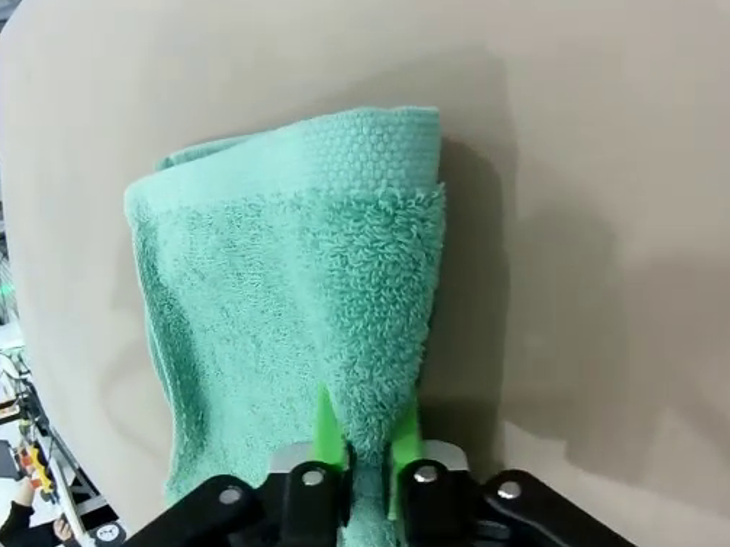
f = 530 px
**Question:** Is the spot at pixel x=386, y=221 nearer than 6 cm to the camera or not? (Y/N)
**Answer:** N

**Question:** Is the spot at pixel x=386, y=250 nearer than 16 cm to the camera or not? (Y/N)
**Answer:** Y

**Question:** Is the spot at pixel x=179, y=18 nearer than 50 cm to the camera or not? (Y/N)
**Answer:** Y

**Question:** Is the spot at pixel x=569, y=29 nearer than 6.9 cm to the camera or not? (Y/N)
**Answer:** N

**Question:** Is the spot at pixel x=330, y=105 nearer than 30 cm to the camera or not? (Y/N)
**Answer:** Y

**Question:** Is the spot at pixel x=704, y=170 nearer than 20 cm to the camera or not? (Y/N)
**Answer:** Y

